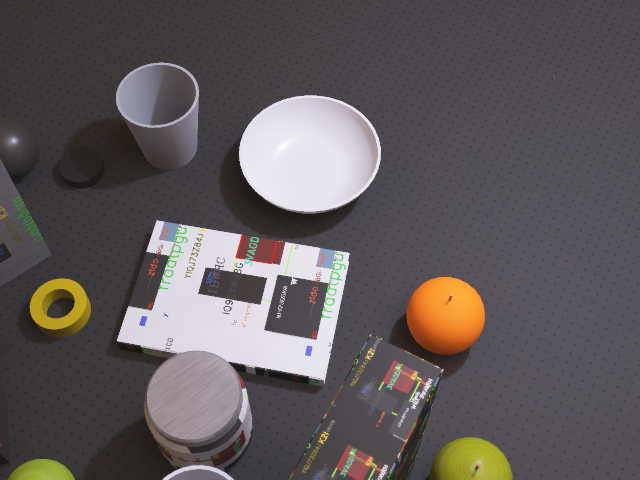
Input: I'd like the distance from the camera to the jar at 199,411. [centimeters] Tell me briefly.
Output: Close to 74.5 centimetres.
Input: I'd like the distance from the camera to the bowl at 310,154. [centimeters] Tell me briefly.
Output: Close to 98.6 centimetres.
Input: I'd like the distance from the camera to the cup at 161,105. [centimeters] Tell me briefly.
Output: Close to 97.9 centimetres.
Input: I'd like the distance from the camera to the spot at 578,55. [centimeters] Tell me briefly.
Output: Close to 106.1 centimetres.
Input: I'd like the distance from the camera to the spot at 444,275. [centimeters] Tell me briefly.
Output: Close to 91.6 centimetres.
